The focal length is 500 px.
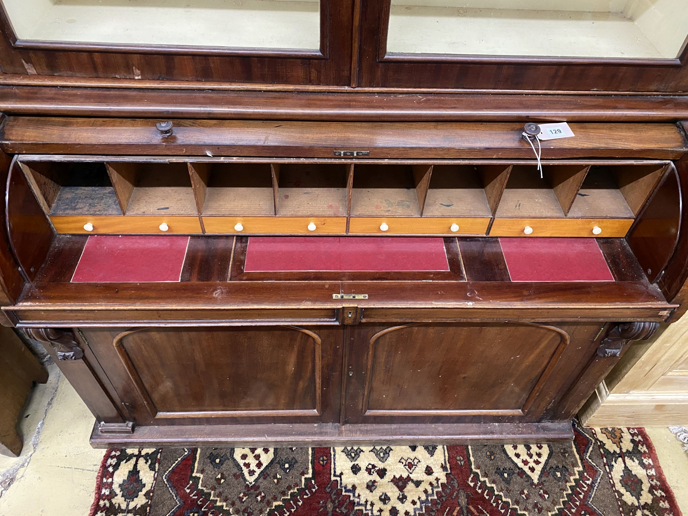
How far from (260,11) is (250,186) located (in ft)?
1.33

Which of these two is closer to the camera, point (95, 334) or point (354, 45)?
point (354, 45)

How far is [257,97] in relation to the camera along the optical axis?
1.08 metres

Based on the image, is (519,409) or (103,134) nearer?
(103,134)

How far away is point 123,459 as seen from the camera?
1.71 m

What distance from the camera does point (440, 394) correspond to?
155cm

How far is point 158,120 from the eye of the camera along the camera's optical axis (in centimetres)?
109

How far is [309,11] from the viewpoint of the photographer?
1014 mm

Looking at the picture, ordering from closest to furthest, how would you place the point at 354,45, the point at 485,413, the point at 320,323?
the point at 354,45, the point at 320,323, the point at 485,413

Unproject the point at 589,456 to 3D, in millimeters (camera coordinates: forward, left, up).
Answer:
(1763, -865, -700)

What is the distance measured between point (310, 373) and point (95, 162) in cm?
79

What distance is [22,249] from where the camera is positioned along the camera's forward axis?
3.66ft

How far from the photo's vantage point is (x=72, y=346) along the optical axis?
4.23 feet

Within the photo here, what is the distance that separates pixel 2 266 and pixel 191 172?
1.43ft

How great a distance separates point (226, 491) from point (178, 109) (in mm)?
1238

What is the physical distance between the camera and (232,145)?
1069 mm

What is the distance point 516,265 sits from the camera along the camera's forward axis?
125 centimetres

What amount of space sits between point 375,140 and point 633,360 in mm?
1126

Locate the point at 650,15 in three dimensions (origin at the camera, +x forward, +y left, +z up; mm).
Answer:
(1085, -666, 526)

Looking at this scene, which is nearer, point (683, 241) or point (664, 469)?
point (683, 241)

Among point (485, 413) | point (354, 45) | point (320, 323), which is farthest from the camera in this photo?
point (485, 413)

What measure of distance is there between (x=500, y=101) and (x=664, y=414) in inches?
55.3

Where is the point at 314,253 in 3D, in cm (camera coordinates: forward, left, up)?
(126, 8, 1)
